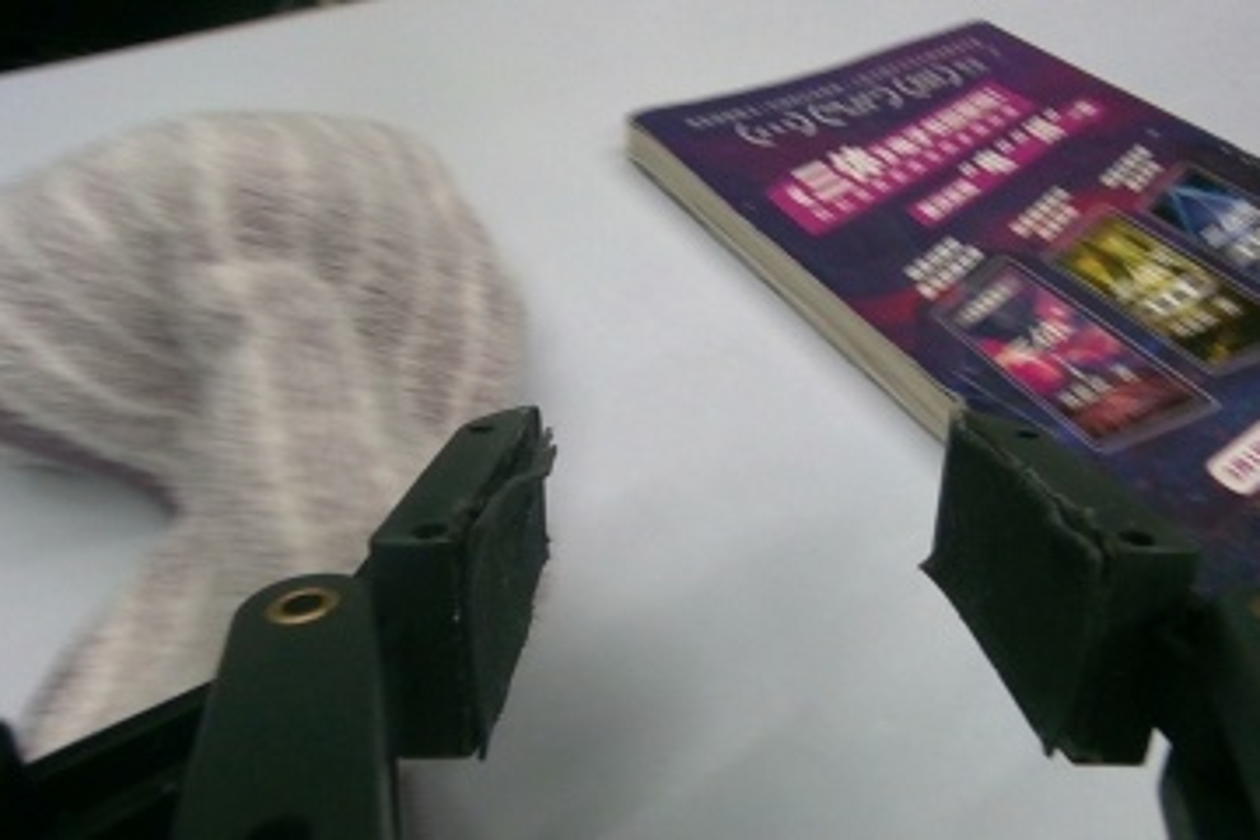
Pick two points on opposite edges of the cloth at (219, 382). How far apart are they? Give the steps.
Real size ≈ 11.0 cm
Edges: (31, 464), (500, 260)
Size in the image = √((500 - 31)² + (464 - 260)²) = 511 px
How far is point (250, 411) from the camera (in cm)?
13.6
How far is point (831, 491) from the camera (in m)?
0.187
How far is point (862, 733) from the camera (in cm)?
15.1
